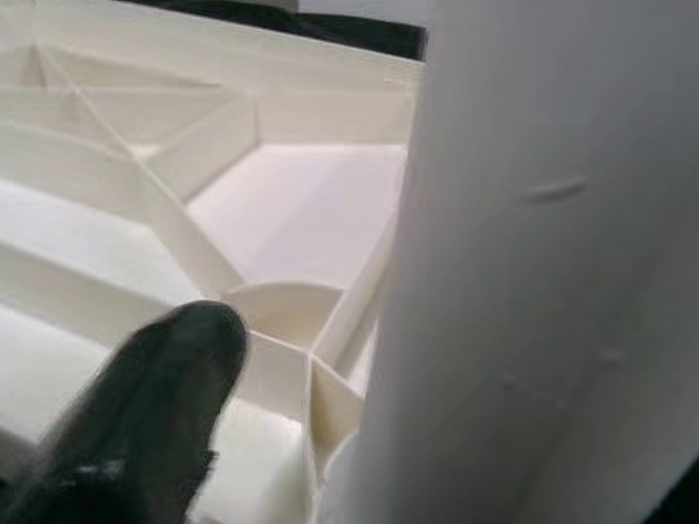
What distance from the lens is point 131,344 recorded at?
0.245 feet

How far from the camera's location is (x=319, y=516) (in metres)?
0.08

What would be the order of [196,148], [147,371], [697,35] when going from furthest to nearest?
[196,148]
[147,371]
[697,35]

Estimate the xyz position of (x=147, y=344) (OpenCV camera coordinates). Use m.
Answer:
(-0.029, 0.012, 0.073)

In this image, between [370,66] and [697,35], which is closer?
[697,35]

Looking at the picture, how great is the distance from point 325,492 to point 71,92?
228 mm

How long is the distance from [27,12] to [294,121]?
0.738 feet

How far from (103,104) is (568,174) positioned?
243 mm

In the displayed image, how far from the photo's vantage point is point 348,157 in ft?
0.89

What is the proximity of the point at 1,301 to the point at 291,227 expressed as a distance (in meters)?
0.10

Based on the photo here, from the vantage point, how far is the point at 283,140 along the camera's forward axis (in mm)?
277

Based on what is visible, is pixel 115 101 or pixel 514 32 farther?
pixel 115 101

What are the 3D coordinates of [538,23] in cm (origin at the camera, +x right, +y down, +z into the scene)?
(1.7, -2.1, 4.6)

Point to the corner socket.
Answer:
[272,313]

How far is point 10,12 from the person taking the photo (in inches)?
13.71

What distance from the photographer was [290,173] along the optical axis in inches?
9.78

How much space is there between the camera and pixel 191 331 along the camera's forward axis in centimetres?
7.9

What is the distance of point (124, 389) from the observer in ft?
0.21
